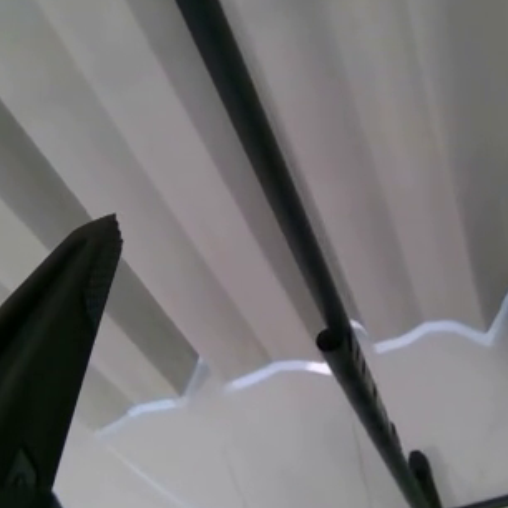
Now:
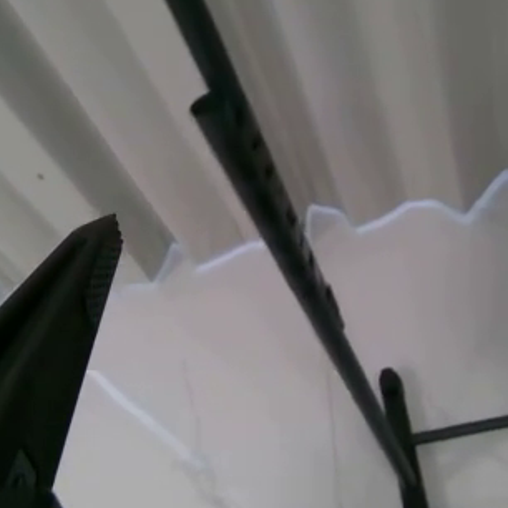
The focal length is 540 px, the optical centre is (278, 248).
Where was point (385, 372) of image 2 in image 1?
[414, 454]
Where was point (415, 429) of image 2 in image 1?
[445, 506]
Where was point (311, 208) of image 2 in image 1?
hidden
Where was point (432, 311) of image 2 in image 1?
[446, 397]
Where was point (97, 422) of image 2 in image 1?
out of view
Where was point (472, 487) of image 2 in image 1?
out of view
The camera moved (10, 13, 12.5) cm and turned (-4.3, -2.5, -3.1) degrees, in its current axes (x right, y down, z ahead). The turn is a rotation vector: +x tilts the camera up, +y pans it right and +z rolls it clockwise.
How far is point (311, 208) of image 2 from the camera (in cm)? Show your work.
In image 1: hidden, so can't triangulate
Depth by eye ≈ 114.4 cm
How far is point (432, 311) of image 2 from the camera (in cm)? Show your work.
In image 1: (446, 397)
Lens distortion: small
Without the rotation = (446, 397) rotated by (4.3, 2.5, 3.1) degrees = (462, 365)
Parallax in y = 365 - 311 = 54 px
Pixels from centre = 365 - 248 = 117 px
Depth = (focal length * move down - pixels from centre * move ahead) / parallax = (540 * 13 - 117 * 12.5) / 54 = (7020 - 1462.5) / 54 = 5557.5 / 54 = 102.9 cm
